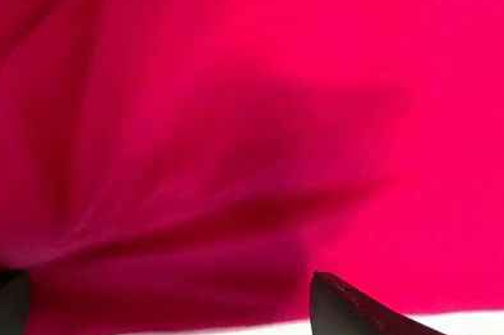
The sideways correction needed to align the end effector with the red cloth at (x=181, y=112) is 0.5 cm to the right.
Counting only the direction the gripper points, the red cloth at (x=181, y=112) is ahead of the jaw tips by 1.7 cm.
